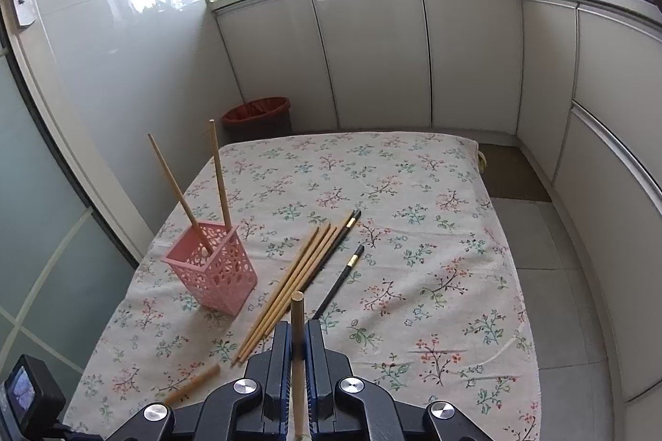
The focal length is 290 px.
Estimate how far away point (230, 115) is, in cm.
102.3
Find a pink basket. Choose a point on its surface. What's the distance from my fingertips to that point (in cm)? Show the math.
Where the fingertips would meet: pixel (301, 335), depth ≈ 12.9 cm
Pink basket: pixel (213, 267), depth ≈ 31.5 cm
Forward = object depth − fingertip depth = 31.5 − 12.9 = 18.6 cm
Right of the fingertips ≈ -9.7 cm
Down from the fingertips ≈ -2.3 cm
Total distance = √(forward² + right² + down²) = √(18.6² + (-9.7)² + (-2.3)²) = 21.1 cm
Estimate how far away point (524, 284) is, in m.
0.60
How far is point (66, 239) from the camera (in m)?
0.39
